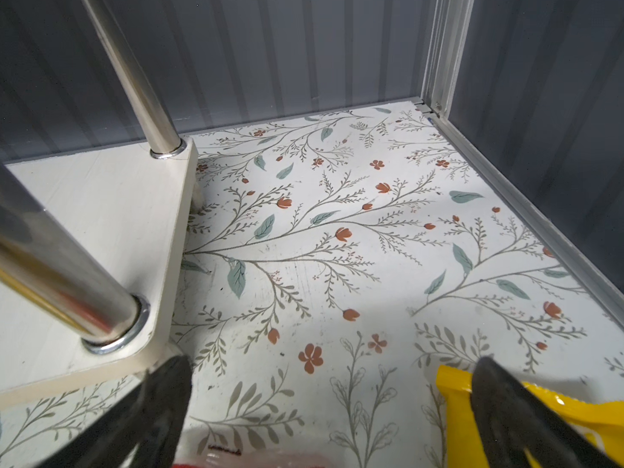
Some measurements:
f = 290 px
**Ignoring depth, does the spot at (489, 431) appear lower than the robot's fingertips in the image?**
yes

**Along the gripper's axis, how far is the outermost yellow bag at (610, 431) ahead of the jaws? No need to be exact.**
0.02 m

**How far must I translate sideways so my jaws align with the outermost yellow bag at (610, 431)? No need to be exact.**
0.14 m to the right

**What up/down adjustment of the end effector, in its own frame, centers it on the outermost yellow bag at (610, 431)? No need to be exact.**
0.07 m down

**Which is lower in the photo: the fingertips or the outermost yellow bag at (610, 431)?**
the outermost yellow bag at (610, 431)

